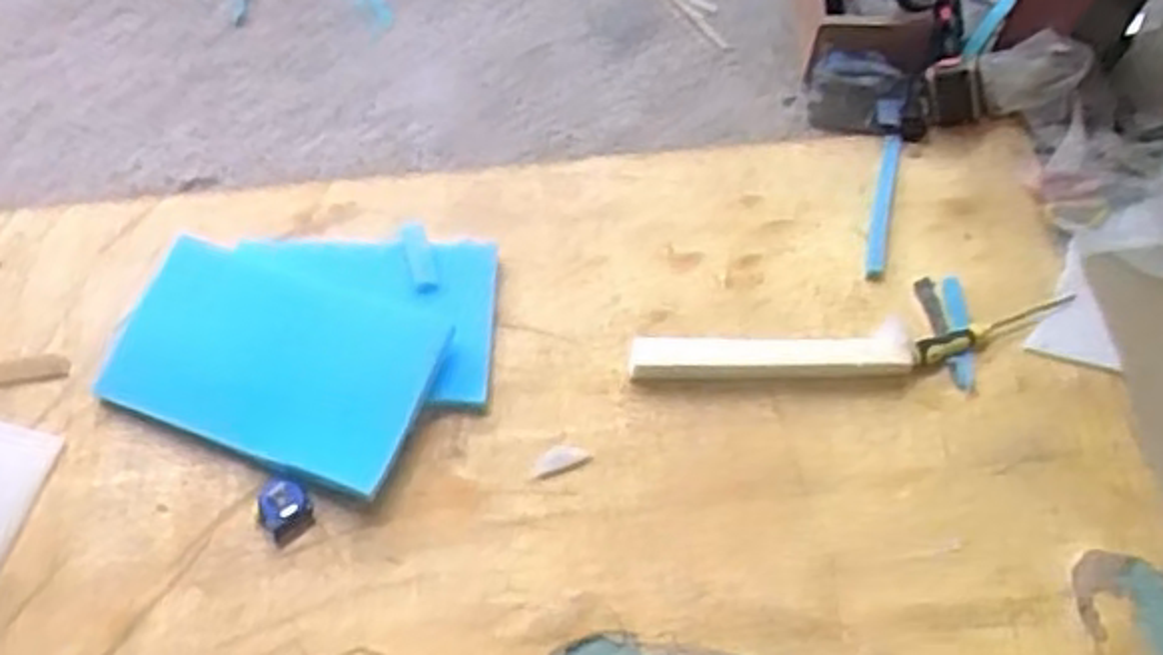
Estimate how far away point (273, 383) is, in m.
1.438
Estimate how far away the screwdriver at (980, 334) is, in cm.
144.2
